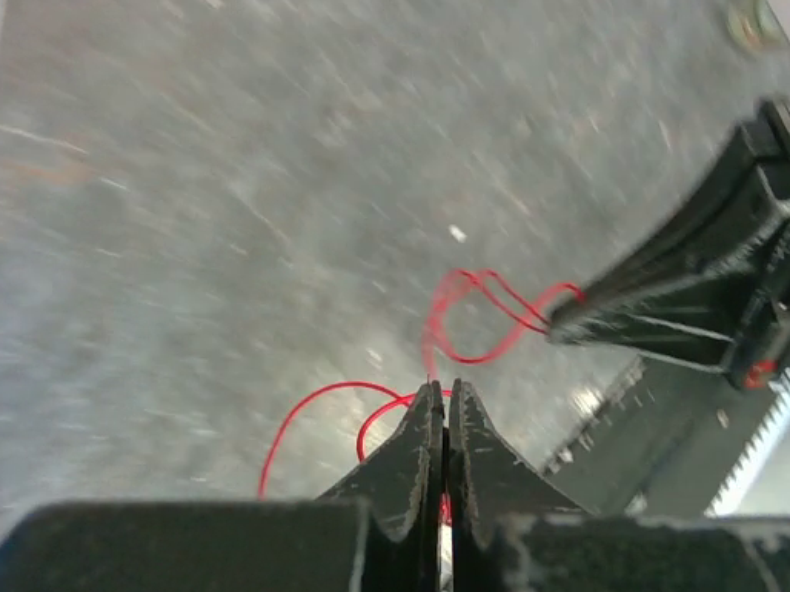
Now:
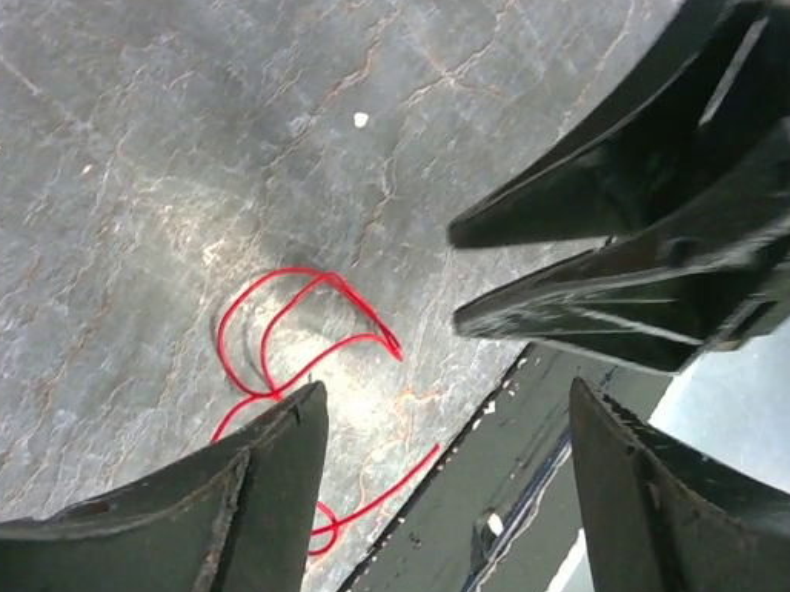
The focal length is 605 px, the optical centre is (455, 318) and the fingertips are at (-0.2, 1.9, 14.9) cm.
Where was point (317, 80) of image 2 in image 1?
[428, 210]
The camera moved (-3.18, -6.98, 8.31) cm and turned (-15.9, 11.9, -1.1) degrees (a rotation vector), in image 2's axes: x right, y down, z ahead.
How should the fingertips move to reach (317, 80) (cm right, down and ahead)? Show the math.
Match in image 1: (428, 210)
Lens distortion: small
Without the rotation = (428, 210) rotated by (15.9, -11.9, 1.1) degrees = (293, 13)
Parallax in y = 13 − 80 = -67 px
Pixels from centre = 13 − 318 = -305 px
Depth = (focal length × move down − pixels from centre × move ahead) / parallax = (605 × (-6.98) − (-305) × 8.31) / (-67) = (-4222.9 − (-2534.55)) / (-67) = -1688.35 / (-67) = 25.2 cm
Right of the camera = (x − centre x) × depth / focal length = (317 − 455) × 25.2 / 605 = -5.7 cm
Down from the camera = (y − centre y) × depth / focal length = (80 − 318) × 25.2 / 605 = -9.9 cm
From the fingertips = (right, down, depth) − fingertips = (-5.7, -9.9, 25.2) − (-0.2, 1.9, 14.9) = (-5.5, -11.8, 10.3) cm
Between the fingers? no
